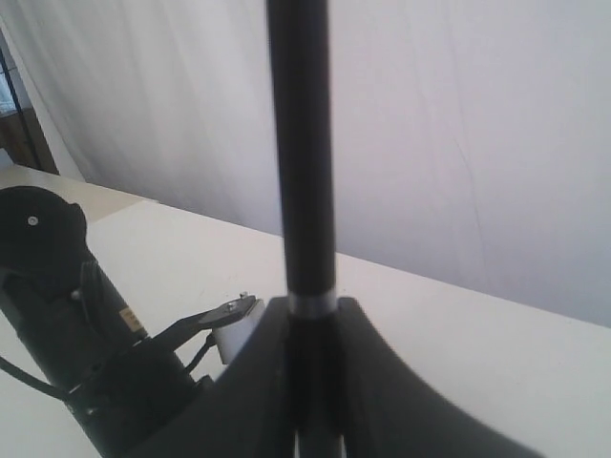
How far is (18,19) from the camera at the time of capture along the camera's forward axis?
194.4 centimetres

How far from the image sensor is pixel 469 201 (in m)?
0.548

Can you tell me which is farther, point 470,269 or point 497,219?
point 470,269

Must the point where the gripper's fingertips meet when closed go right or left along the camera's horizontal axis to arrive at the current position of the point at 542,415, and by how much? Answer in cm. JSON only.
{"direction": "right", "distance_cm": 16.7}

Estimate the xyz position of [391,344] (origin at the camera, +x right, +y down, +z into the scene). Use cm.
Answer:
(8.1, 12.6, 43.9)

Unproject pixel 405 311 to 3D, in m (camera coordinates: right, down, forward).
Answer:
(0.103, 0.105, 0.482)

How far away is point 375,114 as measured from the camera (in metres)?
0.609

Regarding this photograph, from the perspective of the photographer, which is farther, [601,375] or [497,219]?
[497,219]

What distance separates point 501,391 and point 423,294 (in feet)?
0.492

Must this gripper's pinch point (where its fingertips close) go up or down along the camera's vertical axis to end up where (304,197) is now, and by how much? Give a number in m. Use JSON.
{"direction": "up", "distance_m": 0.036}

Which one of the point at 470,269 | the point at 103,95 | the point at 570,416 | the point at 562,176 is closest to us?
the point at 570,416

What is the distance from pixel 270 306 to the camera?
0.111 m

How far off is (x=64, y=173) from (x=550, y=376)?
2.277 m

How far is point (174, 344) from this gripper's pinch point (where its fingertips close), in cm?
18.4

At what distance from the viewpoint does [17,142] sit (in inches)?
106.79

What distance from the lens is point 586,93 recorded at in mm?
403

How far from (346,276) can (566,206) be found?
247 millimetres

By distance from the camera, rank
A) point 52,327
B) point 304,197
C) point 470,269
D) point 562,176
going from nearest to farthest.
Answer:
point 304,197 < point 52,327 < point 562,176 < point 470,269

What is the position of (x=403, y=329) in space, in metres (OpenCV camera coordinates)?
(0.096, 0.117, 0.456)

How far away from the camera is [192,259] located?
0.732 m

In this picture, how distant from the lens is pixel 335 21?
1.969 feet

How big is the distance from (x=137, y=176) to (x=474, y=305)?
1.287 meters

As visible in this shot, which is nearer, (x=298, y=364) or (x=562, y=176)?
(x=298, y=364)

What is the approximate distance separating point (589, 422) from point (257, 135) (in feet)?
2.186

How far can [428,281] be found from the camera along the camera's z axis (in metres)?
0.523

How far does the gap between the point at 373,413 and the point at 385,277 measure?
0.493m

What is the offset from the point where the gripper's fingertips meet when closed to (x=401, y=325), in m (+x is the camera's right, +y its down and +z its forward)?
(0.093, 0.081, 0.343)
